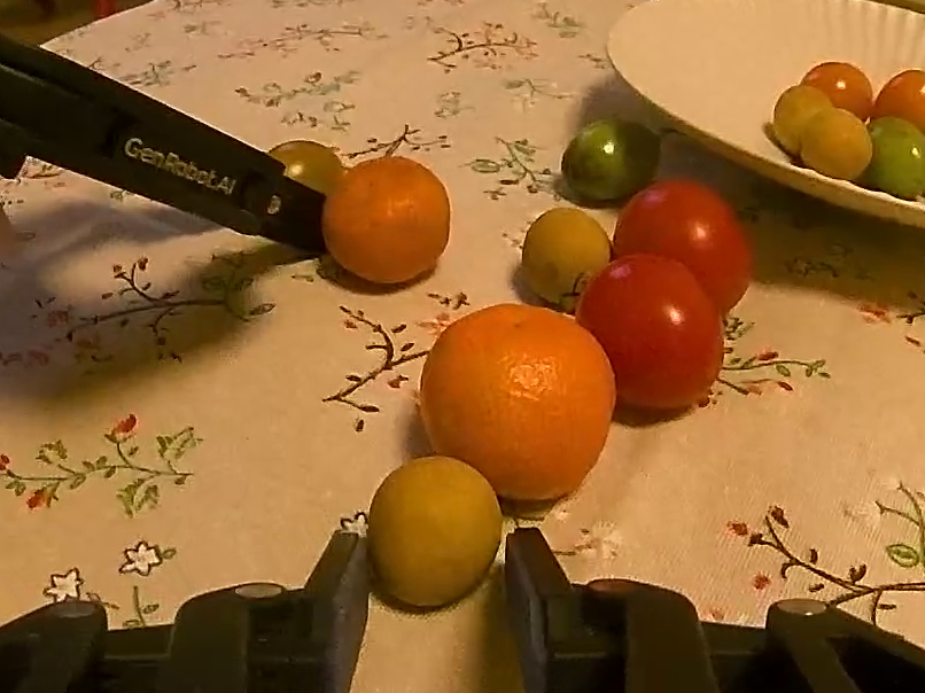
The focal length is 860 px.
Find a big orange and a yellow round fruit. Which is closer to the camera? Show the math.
Big orange: at (514, 399), depth ≈ 16.6 cm
Yellow round fruit: at (432, 524), depth ≈ 14.6 cm
Depths: 14.6 < 16.6
Answer: yellow round fruit
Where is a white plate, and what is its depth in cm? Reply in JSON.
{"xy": [713, 59], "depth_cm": 32.0}
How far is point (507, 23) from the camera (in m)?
0.405
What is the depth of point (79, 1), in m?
1.635
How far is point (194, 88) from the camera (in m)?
0.361
